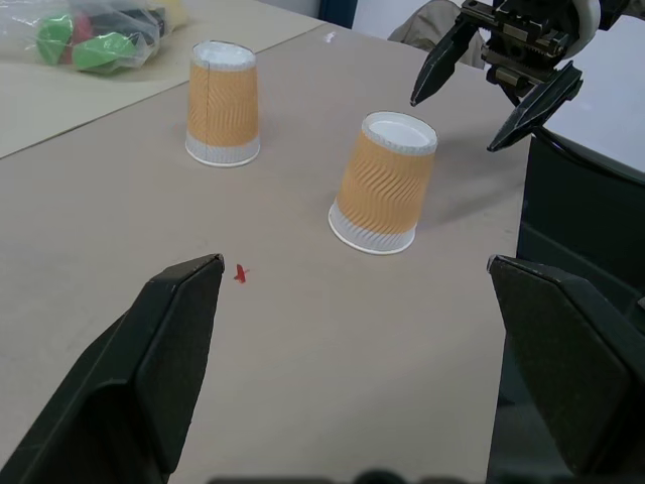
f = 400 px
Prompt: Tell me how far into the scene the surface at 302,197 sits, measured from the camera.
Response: 344mm.

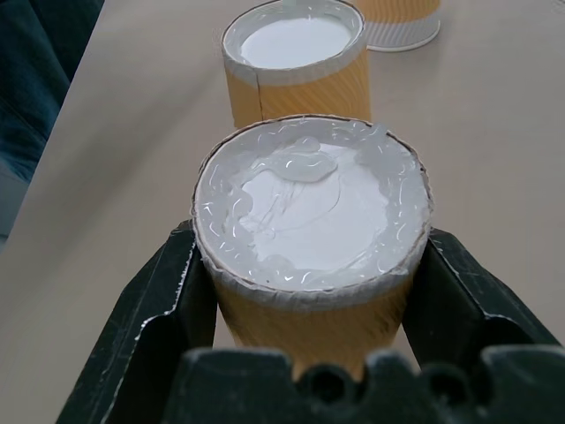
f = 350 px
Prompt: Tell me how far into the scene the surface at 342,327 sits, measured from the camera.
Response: 71mm.

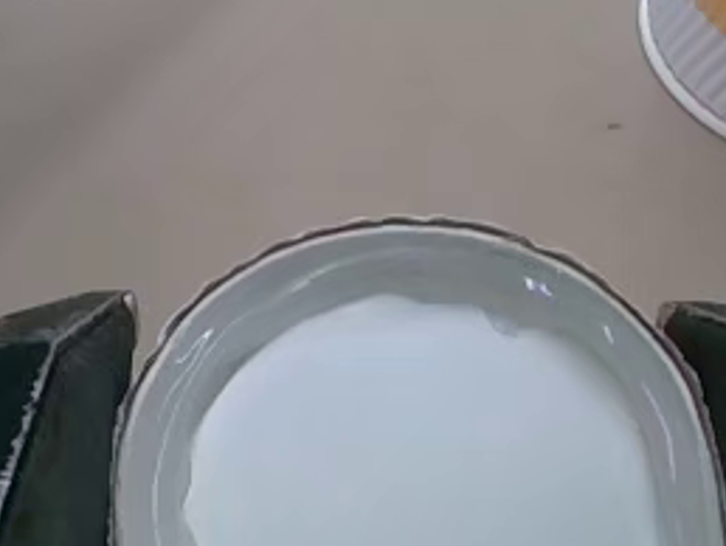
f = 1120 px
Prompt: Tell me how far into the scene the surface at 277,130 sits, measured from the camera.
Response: 229mm.

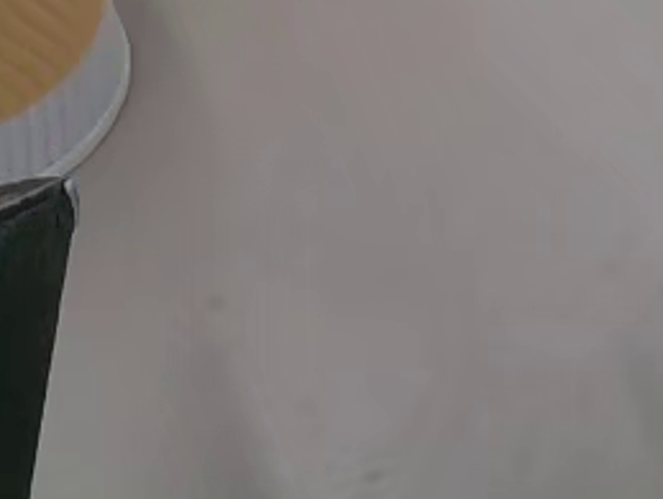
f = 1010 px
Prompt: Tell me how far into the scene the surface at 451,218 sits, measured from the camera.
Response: 208mm.

